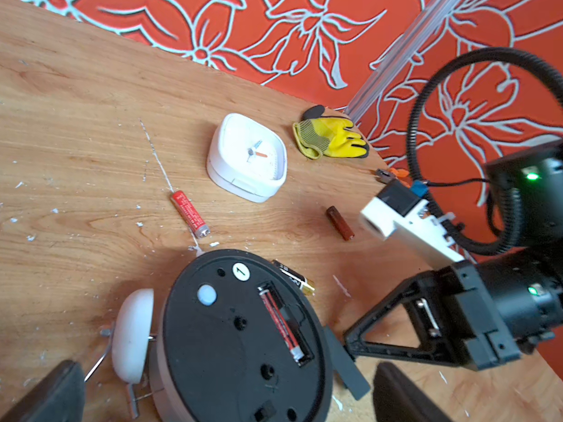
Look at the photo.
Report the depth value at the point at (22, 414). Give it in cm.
6.1 cm
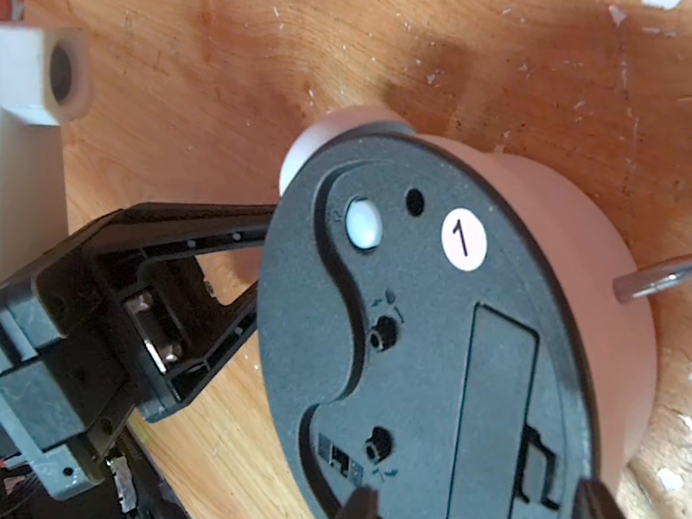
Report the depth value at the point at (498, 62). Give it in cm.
17.3 cm
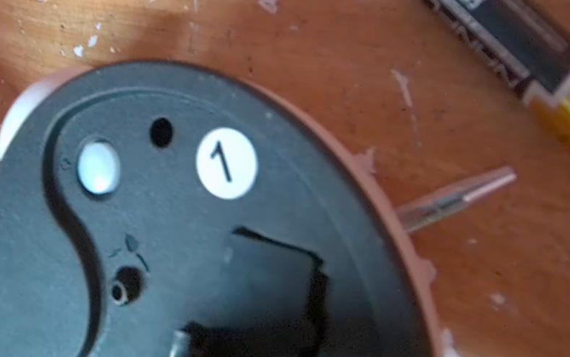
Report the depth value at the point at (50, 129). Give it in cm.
10.4 cm
